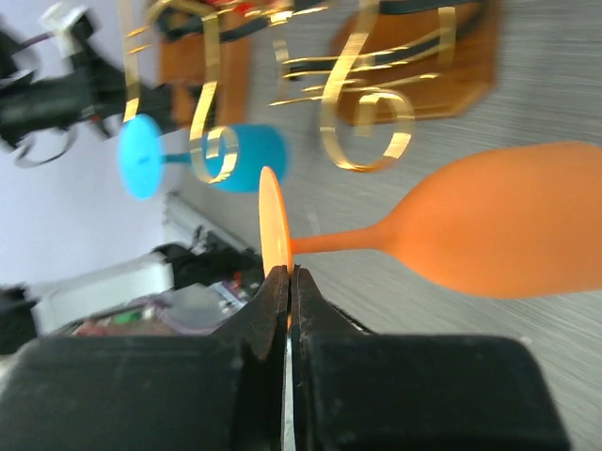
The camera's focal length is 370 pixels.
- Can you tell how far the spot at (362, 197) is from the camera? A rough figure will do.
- 50 centimeters
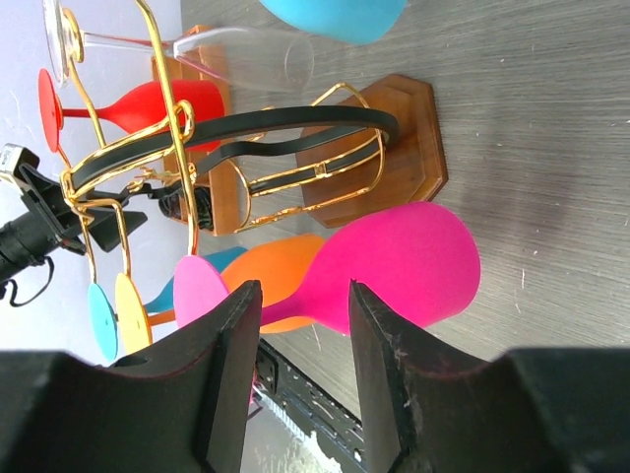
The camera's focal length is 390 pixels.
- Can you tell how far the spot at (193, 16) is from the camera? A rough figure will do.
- 72 centimeters
